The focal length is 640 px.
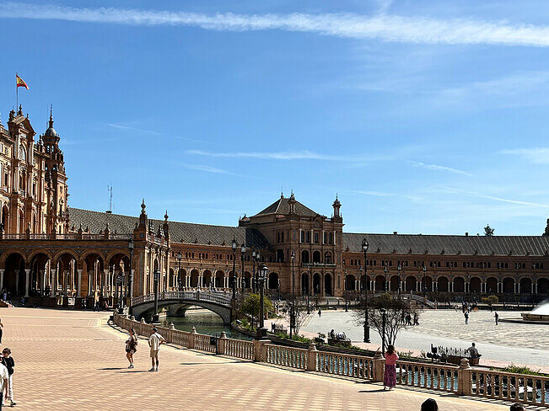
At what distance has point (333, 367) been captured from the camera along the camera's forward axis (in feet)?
75.3

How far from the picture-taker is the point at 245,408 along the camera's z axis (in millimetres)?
14934

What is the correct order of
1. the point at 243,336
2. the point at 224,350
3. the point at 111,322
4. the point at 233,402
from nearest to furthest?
the point at 233,402 < the point at 224,350 < the point at 111,322 < the point at 243,336

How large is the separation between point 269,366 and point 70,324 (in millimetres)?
23607

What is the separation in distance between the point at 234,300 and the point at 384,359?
44.7 meters

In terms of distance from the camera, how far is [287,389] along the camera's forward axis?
18.3m

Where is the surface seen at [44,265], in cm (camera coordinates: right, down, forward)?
(-2858, 746, 7640)

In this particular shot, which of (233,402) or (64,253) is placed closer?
(233,402)

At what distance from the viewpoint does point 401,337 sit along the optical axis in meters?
55.0

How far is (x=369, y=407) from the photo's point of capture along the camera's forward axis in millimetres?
15831

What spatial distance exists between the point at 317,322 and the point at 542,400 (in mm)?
58691

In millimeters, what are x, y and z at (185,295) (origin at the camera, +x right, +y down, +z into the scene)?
(-9561, 9728, 67879)

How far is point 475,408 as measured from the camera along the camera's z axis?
1624 cm

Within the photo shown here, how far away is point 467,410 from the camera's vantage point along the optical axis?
52.4ft

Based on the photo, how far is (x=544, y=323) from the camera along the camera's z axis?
7030 cm

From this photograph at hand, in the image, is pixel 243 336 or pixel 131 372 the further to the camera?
pixel 243 336

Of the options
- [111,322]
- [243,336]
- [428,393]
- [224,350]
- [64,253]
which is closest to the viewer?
[428,393]

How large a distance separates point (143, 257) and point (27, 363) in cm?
4791

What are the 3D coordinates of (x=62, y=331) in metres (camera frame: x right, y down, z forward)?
(-12.85, 7.67, 37.26)

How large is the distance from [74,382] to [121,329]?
24.0 metres

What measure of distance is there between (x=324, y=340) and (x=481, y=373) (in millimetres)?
27001

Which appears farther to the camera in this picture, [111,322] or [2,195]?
[2,195]

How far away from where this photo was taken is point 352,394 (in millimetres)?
17895
